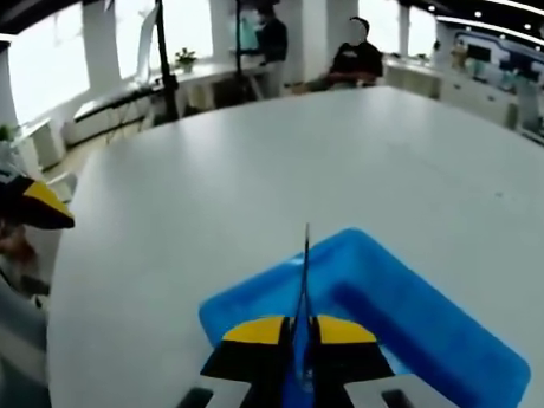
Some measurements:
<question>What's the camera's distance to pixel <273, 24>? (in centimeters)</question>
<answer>Its depth is about 182.9 cm.</answer>
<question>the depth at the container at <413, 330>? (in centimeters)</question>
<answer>It's about 13.1 cm away.</answer>
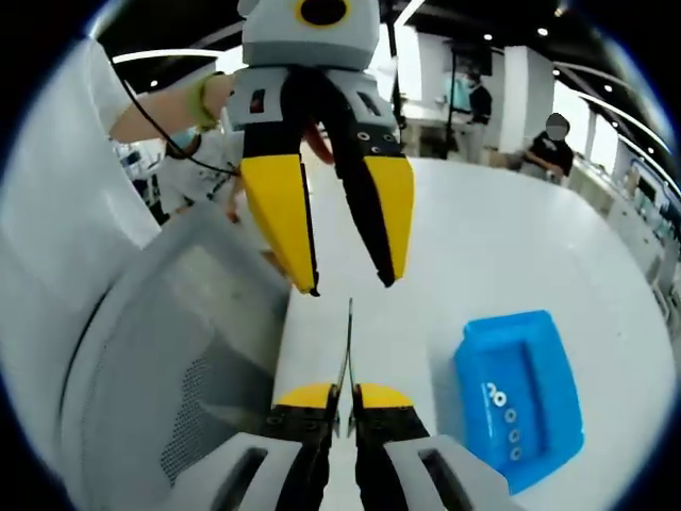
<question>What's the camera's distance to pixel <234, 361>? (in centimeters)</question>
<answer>Its depth is about 22.2 cm.</answer>
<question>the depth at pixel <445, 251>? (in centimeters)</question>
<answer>It's about 32.4 cm away.</answer>
